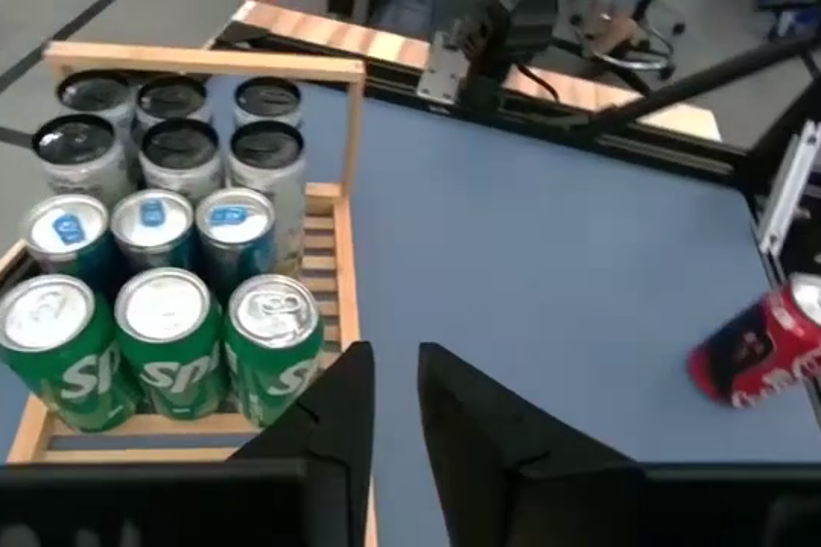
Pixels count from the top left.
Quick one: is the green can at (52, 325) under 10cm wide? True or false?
true
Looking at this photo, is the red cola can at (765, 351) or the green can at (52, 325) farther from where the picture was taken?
Looks like the red cola can.
